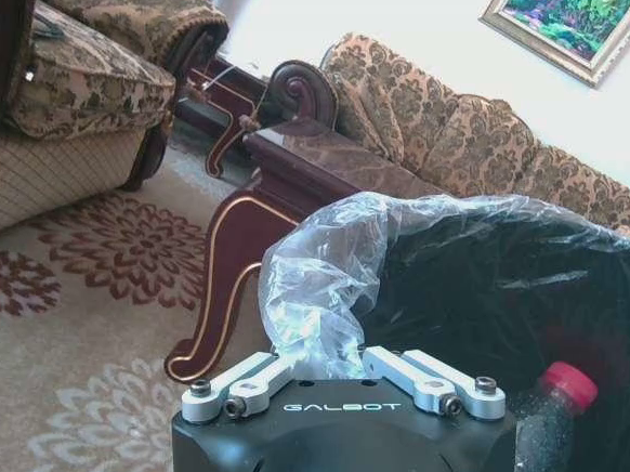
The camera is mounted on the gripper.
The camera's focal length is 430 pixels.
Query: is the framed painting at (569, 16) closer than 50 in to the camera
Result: no
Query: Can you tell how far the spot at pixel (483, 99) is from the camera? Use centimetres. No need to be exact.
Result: 242 cm
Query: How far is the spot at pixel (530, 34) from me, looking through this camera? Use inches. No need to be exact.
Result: 97 in
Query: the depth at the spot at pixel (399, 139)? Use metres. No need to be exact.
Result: 1.99 m
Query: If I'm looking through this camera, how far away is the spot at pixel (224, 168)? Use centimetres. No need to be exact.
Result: 222 cm
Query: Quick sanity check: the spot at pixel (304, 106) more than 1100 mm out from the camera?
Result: yes
